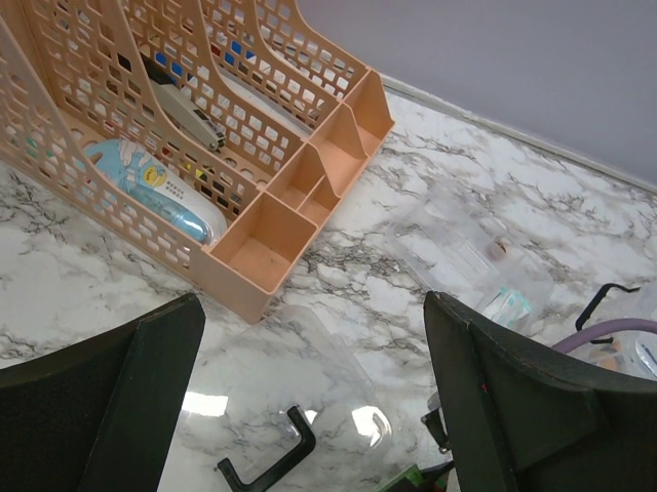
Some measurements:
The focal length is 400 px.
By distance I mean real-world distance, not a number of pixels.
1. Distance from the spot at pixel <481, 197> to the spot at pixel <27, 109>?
about 53.5 cm
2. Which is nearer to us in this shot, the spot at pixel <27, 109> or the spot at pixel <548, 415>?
the spot at pixel <548, 415>
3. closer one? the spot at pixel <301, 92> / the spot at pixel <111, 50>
the spot at pixel <111, 50>
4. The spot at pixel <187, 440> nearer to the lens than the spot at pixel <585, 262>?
yes
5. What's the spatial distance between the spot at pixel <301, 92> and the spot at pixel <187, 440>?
about 38.1 cm
